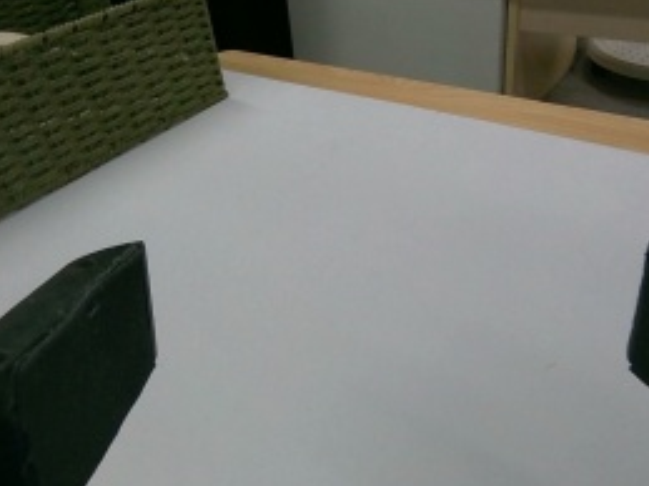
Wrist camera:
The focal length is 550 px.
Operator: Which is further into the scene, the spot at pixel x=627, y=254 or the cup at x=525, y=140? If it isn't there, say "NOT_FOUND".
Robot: NOT_FOUND
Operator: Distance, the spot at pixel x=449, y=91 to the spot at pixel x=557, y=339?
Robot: 35.6 cm
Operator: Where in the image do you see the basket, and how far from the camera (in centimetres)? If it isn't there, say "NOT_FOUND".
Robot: x=1, y=129, 42.5 cm
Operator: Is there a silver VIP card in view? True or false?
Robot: false
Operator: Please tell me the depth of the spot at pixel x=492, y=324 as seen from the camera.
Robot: The camera is 28.9 cm from the spot at pixel x=492, y=324.
